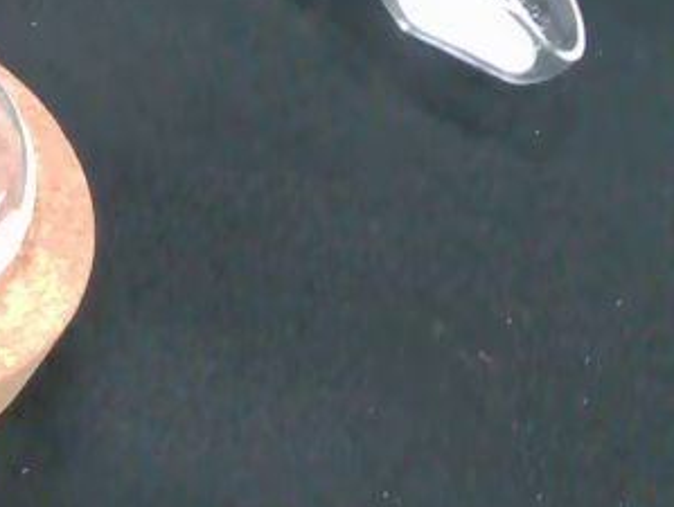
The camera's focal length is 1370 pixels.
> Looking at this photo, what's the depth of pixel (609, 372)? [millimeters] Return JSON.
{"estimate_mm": 337}
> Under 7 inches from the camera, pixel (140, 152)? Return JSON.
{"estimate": false}
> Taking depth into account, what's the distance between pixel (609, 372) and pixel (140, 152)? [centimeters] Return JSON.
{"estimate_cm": 13}
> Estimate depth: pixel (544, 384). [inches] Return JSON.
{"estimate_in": 13}
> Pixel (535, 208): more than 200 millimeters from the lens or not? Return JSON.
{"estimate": true}
